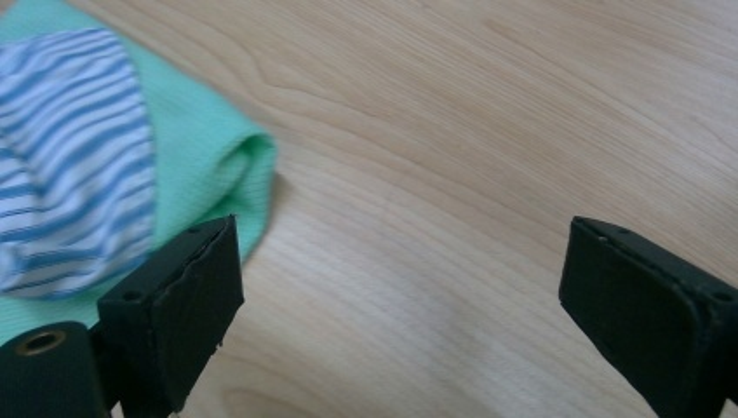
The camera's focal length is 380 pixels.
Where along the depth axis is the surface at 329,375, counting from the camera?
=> 5.4 in.
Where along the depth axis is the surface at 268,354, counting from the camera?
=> 5.5 in.
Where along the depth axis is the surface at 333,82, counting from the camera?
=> 7.5 in.
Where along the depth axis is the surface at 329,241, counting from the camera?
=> 6.2 in.
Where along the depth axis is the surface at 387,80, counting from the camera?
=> 7.6 in.
